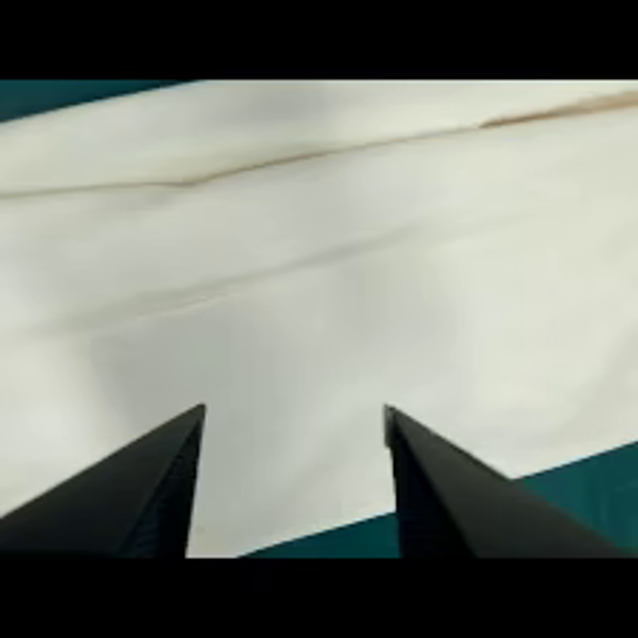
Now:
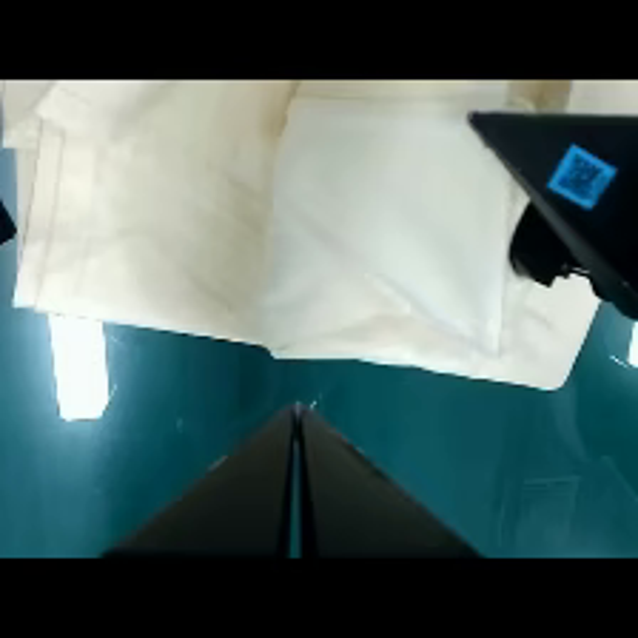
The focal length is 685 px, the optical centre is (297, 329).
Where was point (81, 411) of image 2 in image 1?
out of view
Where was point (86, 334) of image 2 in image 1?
out of view
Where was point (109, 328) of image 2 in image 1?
out of view
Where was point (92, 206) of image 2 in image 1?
out of view
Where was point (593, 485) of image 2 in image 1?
out of view
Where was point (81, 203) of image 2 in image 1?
out of view
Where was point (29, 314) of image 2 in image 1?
out of view
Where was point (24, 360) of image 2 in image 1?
out of view
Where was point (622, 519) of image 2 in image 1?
out of view
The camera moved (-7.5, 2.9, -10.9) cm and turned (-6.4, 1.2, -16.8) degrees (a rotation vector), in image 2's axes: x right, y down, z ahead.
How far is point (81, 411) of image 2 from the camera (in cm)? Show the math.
Match in image 1: out of view, so can't triangulate
Estimated depth ≈ 39.6 cm
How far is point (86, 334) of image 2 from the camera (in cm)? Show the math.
Match in image 1: out of view, so can't triangulate
Estimated depth ≈ 38.3 cm
